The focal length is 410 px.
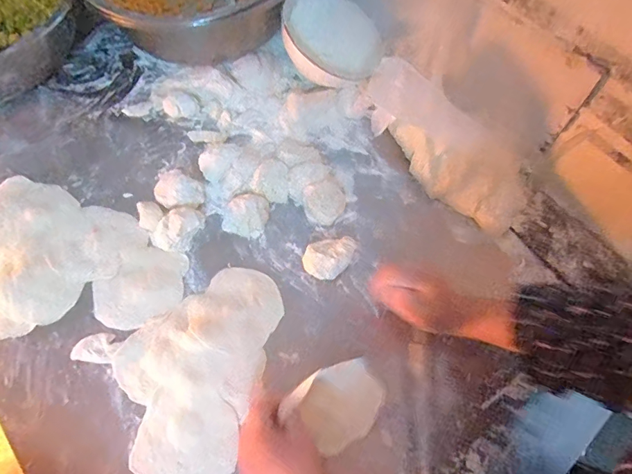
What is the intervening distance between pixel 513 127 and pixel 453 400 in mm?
374

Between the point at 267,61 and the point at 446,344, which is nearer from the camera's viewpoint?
the point at 446,344

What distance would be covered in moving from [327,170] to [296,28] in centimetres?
25.8

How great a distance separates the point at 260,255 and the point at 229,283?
0.182ft

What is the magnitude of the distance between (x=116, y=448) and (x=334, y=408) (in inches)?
9.20

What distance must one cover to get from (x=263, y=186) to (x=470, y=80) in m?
0.322

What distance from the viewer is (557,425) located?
458 millimetres

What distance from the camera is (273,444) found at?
1.233ft

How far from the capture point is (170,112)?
0.625 m

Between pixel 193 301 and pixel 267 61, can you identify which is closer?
pixel 193 301

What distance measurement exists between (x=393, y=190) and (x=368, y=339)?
8.78 inches

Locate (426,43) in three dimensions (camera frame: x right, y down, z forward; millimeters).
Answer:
(154, -271, 569)

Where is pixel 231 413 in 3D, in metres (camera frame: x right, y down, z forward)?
(-0.092, 0.192, 0.443)

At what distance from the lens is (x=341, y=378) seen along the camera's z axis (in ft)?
1.536

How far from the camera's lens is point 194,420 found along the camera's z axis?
435 mm

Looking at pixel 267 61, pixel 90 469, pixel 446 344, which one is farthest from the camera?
pixel 267 61

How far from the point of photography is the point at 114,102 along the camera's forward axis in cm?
63.9

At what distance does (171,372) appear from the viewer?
452 millimetres

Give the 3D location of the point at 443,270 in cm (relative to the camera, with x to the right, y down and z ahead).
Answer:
(16.9, 4.5, 53.9)

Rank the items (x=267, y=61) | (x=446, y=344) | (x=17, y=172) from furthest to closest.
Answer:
(x=267, y=61) → (x=17, y=172) → (x=446, y=344)

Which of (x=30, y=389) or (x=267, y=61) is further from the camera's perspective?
(x=267, y=61)

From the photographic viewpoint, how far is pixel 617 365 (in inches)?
13.61

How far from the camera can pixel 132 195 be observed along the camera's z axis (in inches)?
22.24
